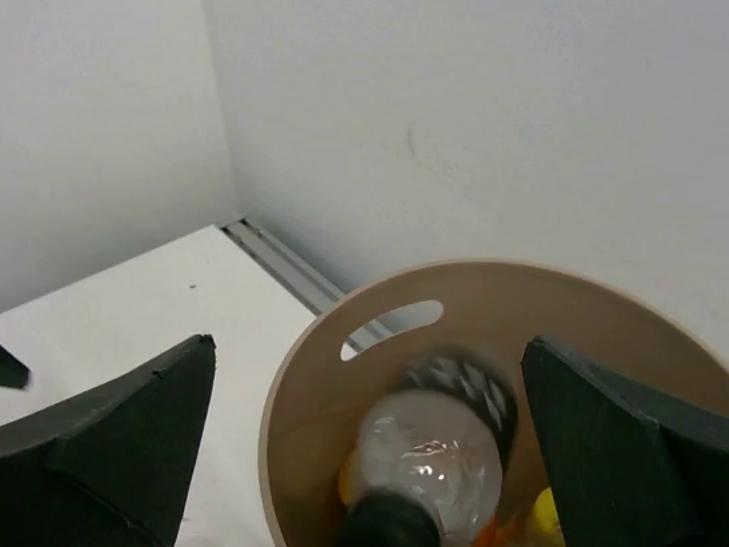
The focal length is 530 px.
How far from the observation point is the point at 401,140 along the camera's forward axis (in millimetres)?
474

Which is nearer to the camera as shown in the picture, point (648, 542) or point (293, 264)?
point (648, 542)

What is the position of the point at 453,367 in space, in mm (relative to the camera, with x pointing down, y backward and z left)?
(51, -285, -49)

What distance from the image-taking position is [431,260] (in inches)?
19.92

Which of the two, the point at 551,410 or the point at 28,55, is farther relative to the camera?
the point at 28,55

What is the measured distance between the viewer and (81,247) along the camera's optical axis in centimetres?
72.0

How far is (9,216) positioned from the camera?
64.6 centimetres

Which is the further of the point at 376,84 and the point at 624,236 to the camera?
the point at 376,84

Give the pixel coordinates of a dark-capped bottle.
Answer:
(428, 460)

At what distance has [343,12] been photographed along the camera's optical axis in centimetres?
46.9

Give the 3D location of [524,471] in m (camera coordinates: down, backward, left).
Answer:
(0.121, -0.316, -0.098)

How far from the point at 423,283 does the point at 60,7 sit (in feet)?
1.84

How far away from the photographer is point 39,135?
0.62 meters

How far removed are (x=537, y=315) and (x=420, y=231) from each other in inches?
9.58

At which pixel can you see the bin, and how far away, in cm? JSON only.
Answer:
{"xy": [301, 400], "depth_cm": 22.7}

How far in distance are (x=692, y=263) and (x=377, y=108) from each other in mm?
293

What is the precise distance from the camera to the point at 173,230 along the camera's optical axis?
79.7cm

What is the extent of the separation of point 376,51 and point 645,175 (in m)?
0.25

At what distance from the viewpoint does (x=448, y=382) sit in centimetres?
27.6
